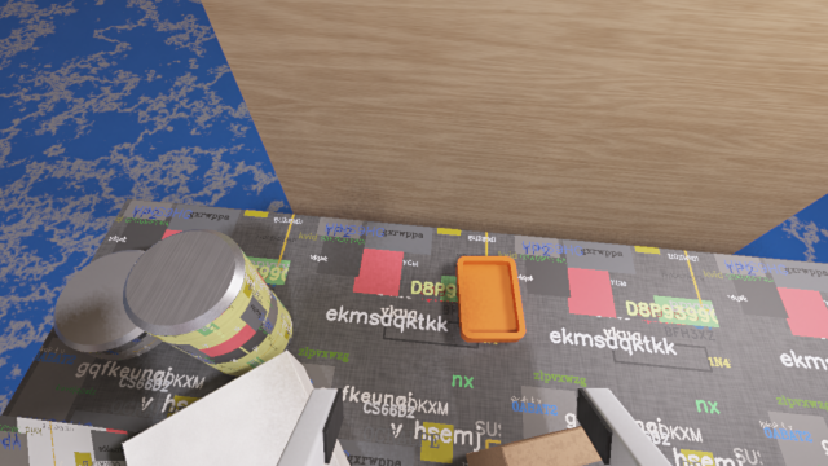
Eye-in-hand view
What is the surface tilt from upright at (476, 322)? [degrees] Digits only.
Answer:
90
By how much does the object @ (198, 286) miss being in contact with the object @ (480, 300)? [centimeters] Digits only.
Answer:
14
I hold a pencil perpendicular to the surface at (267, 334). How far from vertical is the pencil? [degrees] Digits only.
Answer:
90
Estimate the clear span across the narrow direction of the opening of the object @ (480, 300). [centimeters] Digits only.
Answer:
4
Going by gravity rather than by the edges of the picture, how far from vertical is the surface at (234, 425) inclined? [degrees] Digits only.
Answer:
90
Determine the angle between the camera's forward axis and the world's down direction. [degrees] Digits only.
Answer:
31
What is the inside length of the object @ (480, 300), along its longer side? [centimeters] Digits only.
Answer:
6
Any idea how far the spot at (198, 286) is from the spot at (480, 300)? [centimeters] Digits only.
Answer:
22
